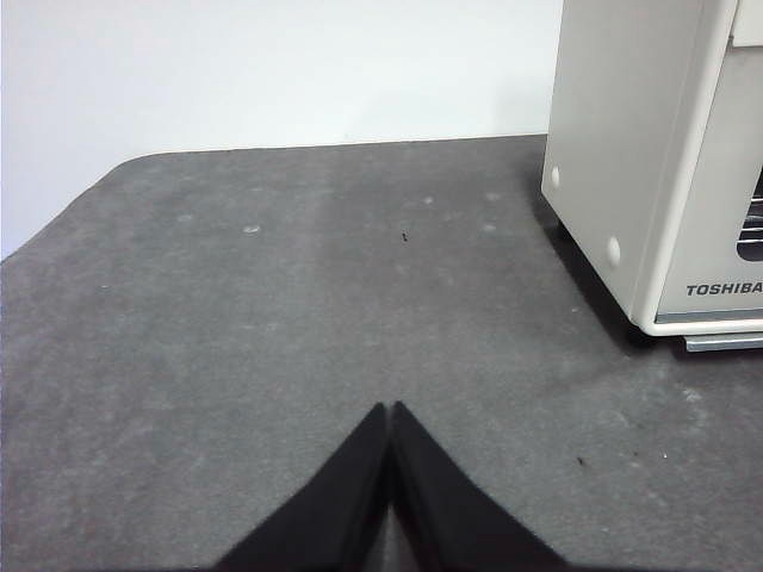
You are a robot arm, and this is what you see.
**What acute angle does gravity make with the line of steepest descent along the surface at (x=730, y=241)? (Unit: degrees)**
2

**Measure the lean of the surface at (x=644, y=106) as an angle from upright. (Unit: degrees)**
2

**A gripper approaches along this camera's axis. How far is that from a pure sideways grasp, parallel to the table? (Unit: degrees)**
32

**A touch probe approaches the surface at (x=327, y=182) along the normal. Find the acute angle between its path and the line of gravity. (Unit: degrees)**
0

